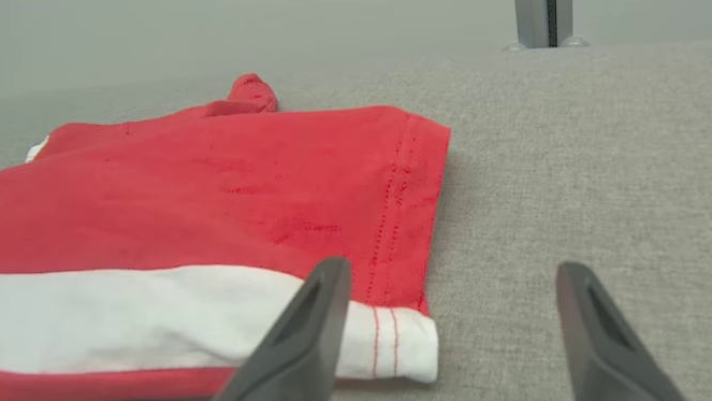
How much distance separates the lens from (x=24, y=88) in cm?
105.2

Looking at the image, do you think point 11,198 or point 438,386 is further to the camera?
point 11,198

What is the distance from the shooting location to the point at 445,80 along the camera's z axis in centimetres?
31.8

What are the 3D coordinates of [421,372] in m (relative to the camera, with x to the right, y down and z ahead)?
(0.018, 0.048, 0.144)

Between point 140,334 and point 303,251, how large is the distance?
2.09 inches

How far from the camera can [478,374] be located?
145mm

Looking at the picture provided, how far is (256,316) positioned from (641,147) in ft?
0.545

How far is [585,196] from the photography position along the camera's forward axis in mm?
193

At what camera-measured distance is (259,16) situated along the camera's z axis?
746 millimetres

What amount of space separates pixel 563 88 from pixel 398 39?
0.433 metres

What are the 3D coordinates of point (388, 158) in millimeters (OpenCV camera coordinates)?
(12, -15, 197)

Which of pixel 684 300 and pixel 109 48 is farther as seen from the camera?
pixel 109 48

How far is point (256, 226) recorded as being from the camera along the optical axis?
0.188 meters

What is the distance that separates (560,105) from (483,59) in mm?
98

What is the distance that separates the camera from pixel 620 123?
0.228 metres

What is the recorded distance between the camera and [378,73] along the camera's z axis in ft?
1.165

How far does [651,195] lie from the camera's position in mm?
183

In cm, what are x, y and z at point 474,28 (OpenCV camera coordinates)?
(14.0, -20.4, 63.3)

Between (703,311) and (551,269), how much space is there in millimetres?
49

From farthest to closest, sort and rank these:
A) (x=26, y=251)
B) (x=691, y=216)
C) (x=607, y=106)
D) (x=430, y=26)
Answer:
(x=430, y=26), (x=607, y=106), (x=26, y=251), (x=691, y=216)

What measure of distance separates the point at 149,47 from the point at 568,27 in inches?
23.70

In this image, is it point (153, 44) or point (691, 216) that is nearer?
point (691, 216)

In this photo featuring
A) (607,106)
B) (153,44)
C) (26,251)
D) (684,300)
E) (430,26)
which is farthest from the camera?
(153,44)
